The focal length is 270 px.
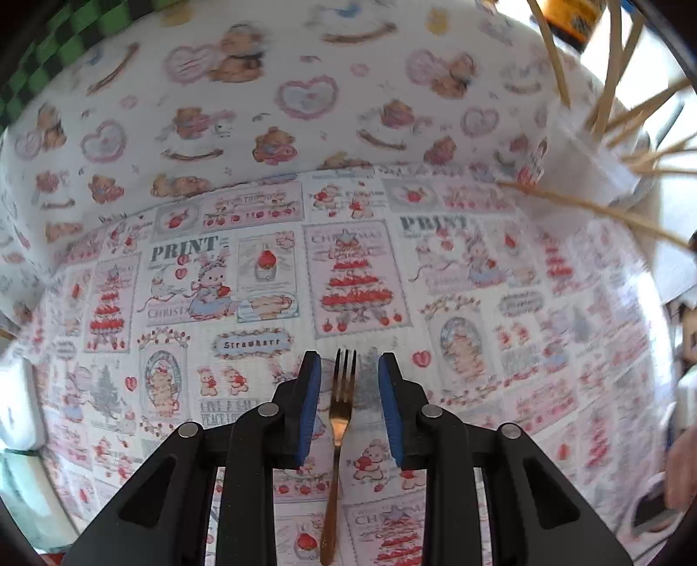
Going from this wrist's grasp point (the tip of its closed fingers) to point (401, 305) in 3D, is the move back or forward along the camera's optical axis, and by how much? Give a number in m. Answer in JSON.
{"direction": "forward", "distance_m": 0.020}

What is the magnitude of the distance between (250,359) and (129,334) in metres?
0.090

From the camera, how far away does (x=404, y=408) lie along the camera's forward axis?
0.082 meters

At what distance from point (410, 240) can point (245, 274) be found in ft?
0.344

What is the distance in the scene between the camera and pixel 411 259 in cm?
16.2

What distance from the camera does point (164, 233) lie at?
0.157 meters

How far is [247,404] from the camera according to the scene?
0.123m

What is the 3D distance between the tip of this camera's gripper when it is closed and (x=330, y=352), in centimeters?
1.1

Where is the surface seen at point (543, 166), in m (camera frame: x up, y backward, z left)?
(0.098, -0.152, -0.155)

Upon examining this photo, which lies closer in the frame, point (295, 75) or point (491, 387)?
point (295, 75)

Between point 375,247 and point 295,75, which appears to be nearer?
point 295,75

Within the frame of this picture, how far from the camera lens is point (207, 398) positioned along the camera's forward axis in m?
0.122

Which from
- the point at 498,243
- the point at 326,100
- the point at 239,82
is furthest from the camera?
the point at 498,243

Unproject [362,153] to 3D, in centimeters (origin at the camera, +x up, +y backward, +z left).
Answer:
(10.1, -17.9, -1.1)

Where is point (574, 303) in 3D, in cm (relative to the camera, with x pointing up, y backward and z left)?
(-1.0, -16.1, -18.8)

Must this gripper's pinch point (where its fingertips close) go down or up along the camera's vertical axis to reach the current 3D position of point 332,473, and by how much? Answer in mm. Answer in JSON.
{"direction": "down", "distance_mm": 58}

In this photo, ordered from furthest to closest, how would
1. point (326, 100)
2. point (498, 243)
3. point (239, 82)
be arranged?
point (498, 243)
point (326, 100)
point (239, 82)

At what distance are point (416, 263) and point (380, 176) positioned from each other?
0.251 feet

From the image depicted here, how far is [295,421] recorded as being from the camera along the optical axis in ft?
0.245

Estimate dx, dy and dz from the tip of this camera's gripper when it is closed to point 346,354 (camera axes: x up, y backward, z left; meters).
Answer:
(0.002, -0.005, 0.000)

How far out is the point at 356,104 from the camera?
137mm

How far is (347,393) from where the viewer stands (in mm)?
128

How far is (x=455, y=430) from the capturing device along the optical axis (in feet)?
0.218

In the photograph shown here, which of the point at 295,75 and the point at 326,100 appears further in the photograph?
the point at 326,100

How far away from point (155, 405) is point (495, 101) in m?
0.304

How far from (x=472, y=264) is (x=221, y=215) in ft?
0.571

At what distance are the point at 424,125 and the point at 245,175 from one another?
135 millimetres
